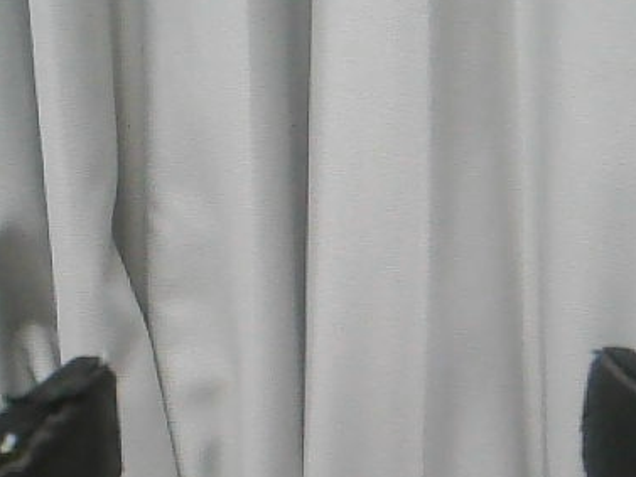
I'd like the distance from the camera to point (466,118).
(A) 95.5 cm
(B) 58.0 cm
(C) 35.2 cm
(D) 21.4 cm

B

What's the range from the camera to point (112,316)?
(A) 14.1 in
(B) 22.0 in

B

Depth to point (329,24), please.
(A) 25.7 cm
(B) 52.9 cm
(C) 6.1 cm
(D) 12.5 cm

B

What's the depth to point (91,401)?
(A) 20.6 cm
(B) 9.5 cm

B

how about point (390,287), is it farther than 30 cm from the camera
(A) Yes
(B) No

A

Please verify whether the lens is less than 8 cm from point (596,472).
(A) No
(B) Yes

A

